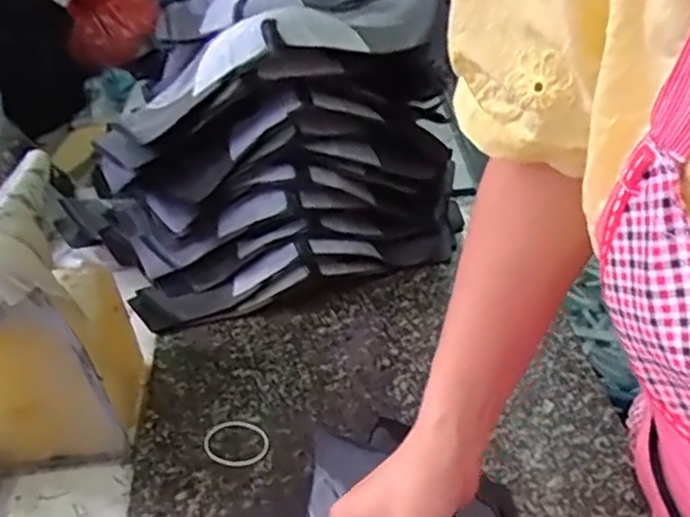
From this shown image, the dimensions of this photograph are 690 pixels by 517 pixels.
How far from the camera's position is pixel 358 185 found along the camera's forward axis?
63.8 cm

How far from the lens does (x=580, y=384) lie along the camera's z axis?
0.54 metres

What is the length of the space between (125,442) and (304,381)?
5.95 inches

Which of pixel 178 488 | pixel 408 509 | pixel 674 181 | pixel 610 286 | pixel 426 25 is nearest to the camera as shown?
pixel 674 181

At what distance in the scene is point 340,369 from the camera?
0.58m

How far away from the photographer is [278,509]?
47.3 cm

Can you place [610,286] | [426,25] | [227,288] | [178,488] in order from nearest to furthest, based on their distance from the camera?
[610,286] → [178,488] → [426,25] → [227,288]

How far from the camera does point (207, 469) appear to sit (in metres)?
0.51

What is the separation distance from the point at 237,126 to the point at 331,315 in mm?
187

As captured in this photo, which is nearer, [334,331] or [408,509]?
[408,509]

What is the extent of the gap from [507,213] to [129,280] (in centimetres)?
49.1

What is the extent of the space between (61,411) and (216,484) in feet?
0.45

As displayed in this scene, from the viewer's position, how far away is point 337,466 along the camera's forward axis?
0.46 meters

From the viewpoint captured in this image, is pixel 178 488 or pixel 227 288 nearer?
pixel 178 488

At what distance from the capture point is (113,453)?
0.54 meters

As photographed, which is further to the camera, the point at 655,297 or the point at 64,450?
the point at 64,450

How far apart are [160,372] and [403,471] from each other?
304 mm

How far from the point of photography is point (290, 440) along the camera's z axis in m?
0.52

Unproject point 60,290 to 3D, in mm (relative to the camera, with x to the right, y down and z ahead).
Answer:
(-199, 24, 482)

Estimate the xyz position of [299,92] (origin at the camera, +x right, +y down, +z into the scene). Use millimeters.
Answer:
(-36, -133, 567)

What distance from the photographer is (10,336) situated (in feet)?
1.58

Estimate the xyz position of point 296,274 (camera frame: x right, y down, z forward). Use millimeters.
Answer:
(-44, 16, 626)

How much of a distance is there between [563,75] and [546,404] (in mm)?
316
